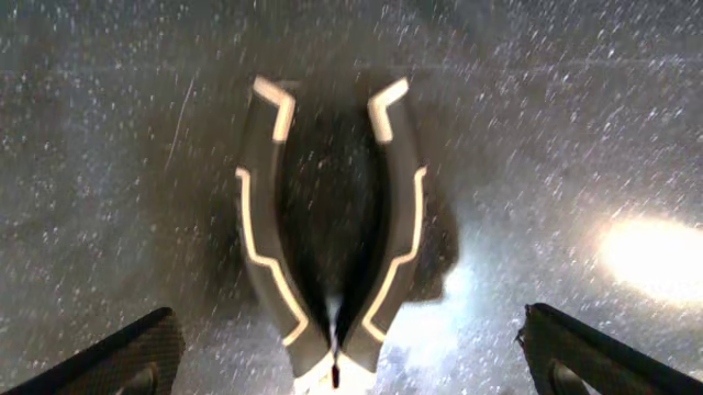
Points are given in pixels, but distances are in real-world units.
Q1. What's the straight distance from pixel (132,243) over to pixel (227,232)? Reply in plain English.
A1. The real-world distance between pixel (132,243) and pixel (227,232) is approximately 3.1 cm.

Q2. Is pixel (339,216) more distant from the camera than 20 cm? (Y/N)
A2. N.

Q3. distance camera pixel (36,274)
Reply in plain English.
A3. Pixel (36,274) lies at roughly 11.3 cm from the camera.

Q4. What's the camera depth reading for pixel (604,119)? Reply in plain English.
A4. The camera sees pixel (604,119) at a depth of 12.0 cm.

Q5. How far off is pixel (84,173) from pixel (604,119)? Reply in plain English.
A5. Taking depth into account, pixel (604,119) and pixel (84,173) are 17.0 cm apart.

Q6. What depth would a depth sensor at the camera report for pixel (227,232)? Reply in plain English.
A6. Looking through the camera, pixel (227,232) is about 11.6 cm away.

Q7. Along the viewing direction, how far away is pixel (84,173)? Reply in plain English.
A7. From the lens, pixel (84,173) is about 10.9 cm away.

Q8. Tell me how far into the scene pixel (132,243) sits, measured from the camera. Reply in plain English.
A8. Along the camera's viewing axis, pixel (132,243) is 11.4 cm out.

